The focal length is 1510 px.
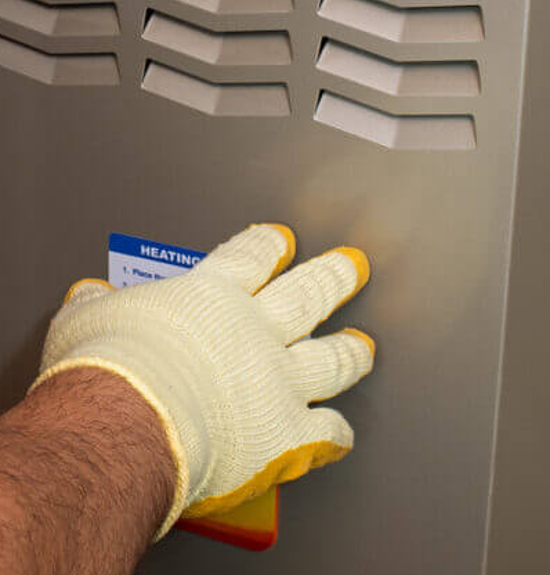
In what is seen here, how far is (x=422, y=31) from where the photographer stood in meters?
0.77

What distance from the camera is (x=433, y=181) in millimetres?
794

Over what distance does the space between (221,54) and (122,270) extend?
0.52 feet

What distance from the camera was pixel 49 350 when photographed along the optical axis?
2.83ft

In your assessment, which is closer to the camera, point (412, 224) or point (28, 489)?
point (28, 489)

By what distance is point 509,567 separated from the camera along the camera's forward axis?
2.89 feet

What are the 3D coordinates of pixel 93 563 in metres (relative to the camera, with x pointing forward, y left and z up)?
(0.71, 0.09, -0.13)

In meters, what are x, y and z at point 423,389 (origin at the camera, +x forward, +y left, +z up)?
(0.84, -0.08, -0.06)

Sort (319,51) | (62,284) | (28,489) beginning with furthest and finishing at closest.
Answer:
(62,284) > (319,51) > (28,489)

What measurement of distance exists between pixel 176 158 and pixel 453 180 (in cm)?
17

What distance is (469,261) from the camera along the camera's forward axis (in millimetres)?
801

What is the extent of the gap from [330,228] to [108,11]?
182mm

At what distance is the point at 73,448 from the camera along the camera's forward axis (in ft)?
2.37

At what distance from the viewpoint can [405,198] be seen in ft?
2.64

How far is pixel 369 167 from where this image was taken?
81 centimetres

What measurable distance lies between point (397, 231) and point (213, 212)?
117 millimetres

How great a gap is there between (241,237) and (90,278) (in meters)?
0.13

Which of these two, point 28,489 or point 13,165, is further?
point 13,165

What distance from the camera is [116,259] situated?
0.92 m

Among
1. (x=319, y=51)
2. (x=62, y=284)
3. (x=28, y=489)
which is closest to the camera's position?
(x=28, y=489)

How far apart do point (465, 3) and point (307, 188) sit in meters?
0.14

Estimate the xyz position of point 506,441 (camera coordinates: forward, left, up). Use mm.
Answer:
(841, -126, -84)
